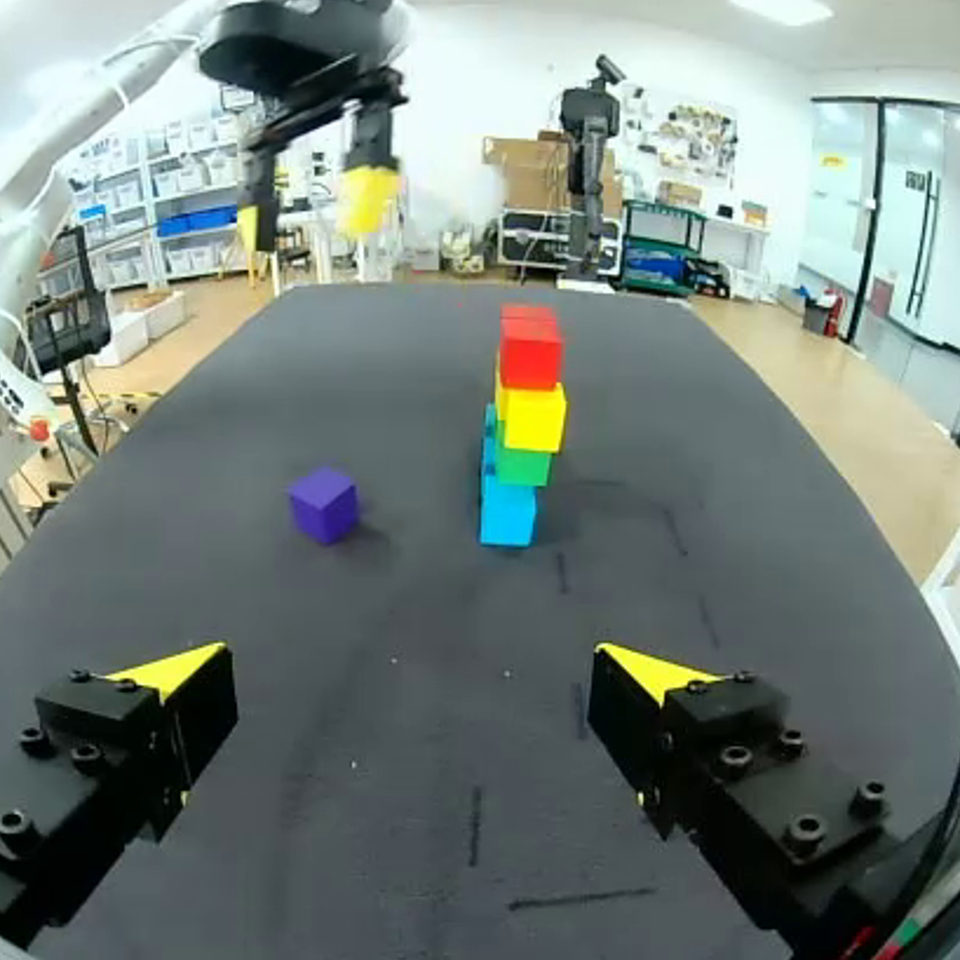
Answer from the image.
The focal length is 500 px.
Q: Gust hitting the small purple cube seen at column 325, row 496 on its outward-facing side: would it move right or left in the photo?
A: right
Q: Hauling the small purple cube seen at column 325, row 496 over to the green cube seen at column 517, row 465, which side of the small purple cube seen at column 325, row 496 is the leading side, right or left?
A: right
